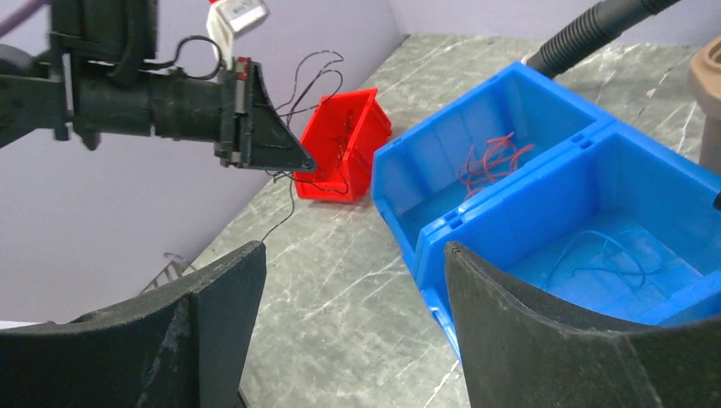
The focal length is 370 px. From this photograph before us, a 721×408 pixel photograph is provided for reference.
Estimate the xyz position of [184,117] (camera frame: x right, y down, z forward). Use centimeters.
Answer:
(-15.7, -7.3, 31.6)

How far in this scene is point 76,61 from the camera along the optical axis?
0.28m

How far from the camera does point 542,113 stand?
422mm

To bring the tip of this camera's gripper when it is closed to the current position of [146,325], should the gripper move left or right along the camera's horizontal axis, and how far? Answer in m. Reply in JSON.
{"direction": "left", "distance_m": 0.036}

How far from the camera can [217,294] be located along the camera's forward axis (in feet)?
0.33

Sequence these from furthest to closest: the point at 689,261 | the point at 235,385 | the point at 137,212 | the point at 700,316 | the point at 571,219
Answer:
the point at 137,212
the point at 571,219
the point at 689,261
the point at 700,316
the point at 235,385

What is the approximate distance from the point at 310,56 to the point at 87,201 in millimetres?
476

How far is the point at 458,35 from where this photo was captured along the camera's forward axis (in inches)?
28.88

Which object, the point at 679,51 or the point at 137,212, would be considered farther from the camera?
the point at 137,212

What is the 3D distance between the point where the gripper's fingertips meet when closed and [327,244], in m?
0.42

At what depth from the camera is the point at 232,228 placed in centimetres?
70.1

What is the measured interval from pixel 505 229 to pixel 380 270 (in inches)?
7.27

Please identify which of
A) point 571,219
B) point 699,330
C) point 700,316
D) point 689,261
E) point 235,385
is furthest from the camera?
point 571,219

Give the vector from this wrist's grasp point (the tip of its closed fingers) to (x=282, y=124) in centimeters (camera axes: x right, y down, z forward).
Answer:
(-7.9, -9.6, 21.9)

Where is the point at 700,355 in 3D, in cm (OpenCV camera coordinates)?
(3.5, 1.6, 3.8)

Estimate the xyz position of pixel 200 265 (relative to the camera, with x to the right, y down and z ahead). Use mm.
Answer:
(-308, 117, 677)

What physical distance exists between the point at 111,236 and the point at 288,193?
1.023 ft

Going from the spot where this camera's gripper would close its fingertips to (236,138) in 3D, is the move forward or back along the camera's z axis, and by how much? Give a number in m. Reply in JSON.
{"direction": "forward", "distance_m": 0.189}

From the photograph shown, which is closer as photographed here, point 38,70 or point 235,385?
point 235,385

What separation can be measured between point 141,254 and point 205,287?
697 mm

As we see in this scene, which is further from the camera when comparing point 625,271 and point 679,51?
point 679,51

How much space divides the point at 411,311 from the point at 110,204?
0.53m

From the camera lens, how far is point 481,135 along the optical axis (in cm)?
47.6

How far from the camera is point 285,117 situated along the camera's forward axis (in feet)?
2.49

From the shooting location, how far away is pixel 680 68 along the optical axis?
18.07 inches

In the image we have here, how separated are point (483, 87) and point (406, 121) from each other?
22.3 centimetres

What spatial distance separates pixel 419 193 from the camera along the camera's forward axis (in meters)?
0.51
